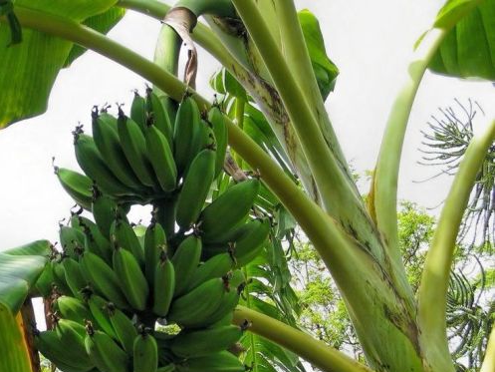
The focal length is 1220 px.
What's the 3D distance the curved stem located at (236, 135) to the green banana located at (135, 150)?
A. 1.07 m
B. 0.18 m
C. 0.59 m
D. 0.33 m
D

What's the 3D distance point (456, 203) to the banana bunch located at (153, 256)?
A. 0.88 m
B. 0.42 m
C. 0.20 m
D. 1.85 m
A

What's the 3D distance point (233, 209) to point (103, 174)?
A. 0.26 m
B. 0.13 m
A

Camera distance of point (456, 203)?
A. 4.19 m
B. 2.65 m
B

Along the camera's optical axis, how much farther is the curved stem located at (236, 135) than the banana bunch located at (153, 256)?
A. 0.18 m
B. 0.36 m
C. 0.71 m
B

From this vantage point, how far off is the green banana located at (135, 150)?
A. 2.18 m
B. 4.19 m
A

